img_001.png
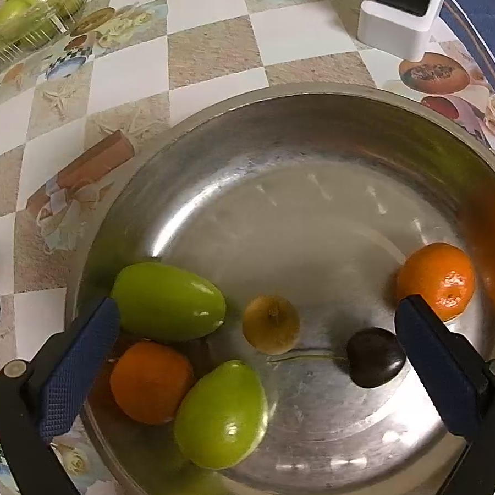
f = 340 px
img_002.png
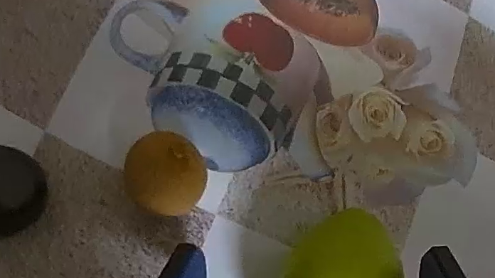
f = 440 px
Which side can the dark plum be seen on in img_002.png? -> Left.
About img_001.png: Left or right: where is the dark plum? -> Right.
